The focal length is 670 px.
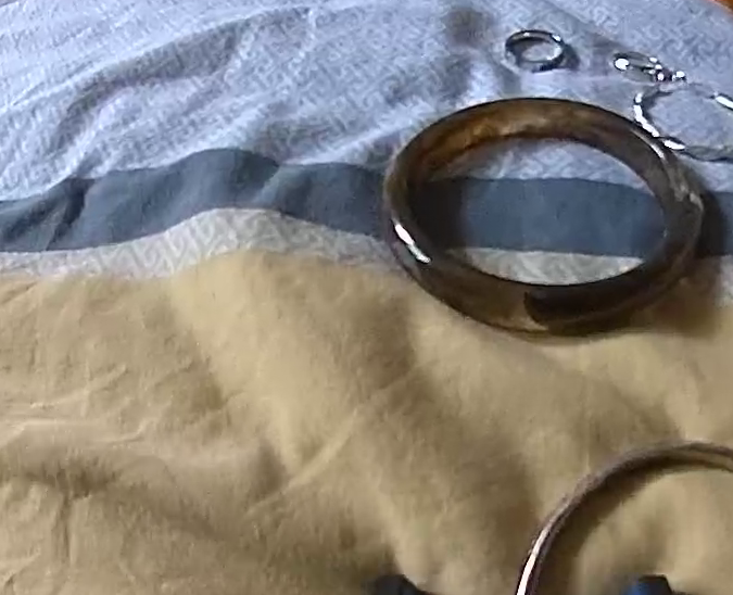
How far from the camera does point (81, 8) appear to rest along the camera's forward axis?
11.80 inches

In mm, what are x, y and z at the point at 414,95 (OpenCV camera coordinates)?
(12, -62, 197)

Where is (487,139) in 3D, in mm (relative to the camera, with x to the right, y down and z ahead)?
(31, -44, 179)

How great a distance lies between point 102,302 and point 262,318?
4.6cm

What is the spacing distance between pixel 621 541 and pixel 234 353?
0.288 feet

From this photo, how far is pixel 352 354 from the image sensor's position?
0.137 metres

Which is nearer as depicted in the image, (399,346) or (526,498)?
(526,498)

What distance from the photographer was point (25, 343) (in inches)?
6.10

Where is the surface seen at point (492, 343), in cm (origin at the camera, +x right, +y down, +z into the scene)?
(2.6, 0.9, 13.4)

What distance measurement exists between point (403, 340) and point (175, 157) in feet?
0.324

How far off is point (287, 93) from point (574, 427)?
0.140 metres

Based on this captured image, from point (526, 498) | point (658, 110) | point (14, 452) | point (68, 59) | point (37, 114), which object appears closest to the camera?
point (526, 498)

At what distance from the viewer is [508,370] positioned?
130 mm

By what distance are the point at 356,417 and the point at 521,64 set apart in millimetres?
136

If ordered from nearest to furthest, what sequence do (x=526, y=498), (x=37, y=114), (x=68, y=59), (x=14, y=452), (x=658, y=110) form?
(x=526, y=498) < (x=14, y=452) < (x=658, y=110) < (x=37, y=114) < (x=68, y=59)

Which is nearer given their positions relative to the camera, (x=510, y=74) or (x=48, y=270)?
(x=48, y=270)

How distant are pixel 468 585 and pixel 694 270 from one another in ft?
0.295

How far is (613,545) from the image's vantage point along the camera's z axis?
0.341 feet

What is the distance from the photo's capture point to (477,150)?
177 mm

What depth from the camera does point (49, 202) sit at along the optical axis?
191mm

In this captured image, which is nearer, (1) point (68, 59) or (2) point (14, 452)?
(2) point (14, 452)

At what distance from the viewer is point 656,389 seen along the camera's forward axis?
0.121 meters

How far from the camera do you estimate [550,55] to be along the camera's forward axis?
0.686 ft
